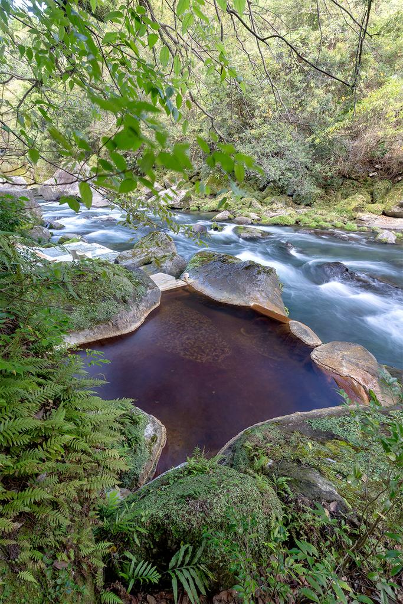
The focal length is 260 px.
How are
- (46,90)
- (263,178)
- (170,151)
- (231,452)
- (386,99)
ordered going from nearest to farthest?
(170,151) → (263,178) → (46,90) → (231,452) → (386,99)

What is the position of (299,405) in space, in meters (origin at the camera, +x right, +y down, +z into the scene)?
(1.58, 1.67, 4.25)

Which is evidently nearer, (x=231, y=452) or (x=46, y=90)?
(x=46, y=90)

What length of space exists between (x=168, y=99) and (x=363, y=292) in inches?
350

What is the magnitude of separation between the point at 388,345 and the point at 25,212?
7.99m

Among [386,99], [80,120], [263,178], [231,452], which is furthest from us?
[386,99]

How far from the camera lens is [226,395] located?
4.32 meters

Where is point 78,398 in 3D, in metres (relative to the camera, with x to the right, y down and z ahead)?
(-1.08, 0.85, 2.32)

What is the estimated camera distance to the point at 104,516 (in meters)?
2.07

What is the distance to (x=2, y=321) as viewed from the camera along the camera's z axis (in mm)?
1994

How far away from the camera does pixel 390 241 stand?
13.5 m

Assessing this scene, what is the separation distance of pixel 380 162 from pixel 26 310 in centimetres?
2351

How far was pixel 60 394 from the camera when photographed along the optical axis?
2266 mm

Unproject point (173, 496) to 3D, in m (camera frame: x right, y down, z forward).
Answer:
(-0.23, 1.58, 2.14)

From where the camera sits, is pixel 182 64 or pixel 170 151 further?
pixel 182 64

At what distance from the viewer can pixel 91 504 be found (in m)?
1.98

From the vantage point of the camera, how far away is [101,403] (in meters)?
2.44

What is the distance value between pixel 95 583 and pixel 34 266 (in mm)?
2352

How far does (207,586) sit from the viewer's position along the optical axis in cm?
168

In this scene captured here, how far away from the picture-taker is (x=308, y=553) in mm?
1956

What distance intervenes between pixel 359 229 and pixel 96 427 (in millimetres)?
18209

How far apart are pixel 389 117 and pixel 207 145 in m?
20.7
